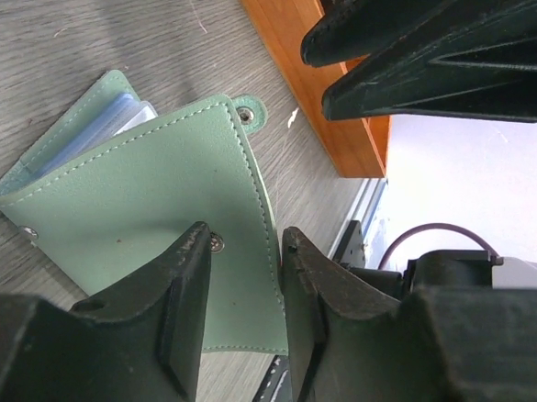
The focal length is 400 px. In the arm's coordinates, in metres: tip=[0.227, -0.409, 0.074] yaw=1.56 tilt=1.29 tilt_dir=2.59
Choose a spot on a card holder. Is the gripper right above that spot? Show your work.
Card holder: pixel (106, 211)
Where the gripper would land: (131, 230)
Gap right in the image ≈ -0.040 m
Gap up in the image ≈ 0.008 m
Image right, in the arm's axes = (cos(yaw), sin(yaw)) = (cos(1.56), sin(1.56)) = (0.011, 1.000)
Image up, in the arm's axes = (-sin(yaw), cos(yaw)) = (-1.000, 0.011)
Move = gap right × image right + gap up × image up = -0.040 × (0.011, 1.000) + 0.008 × (-1.000, 0.011) = (-0.008, -0.040) m
Goal = tip + move = (0.227, -0.409) + (-0.008, -0.040) = (0.219, -0.449) m
Length of the move = √((-0.008)² + (-0.040)²) = 0.041 m
Lined up (within 0.02 m)? 0.041 ≥ 0.02, so no
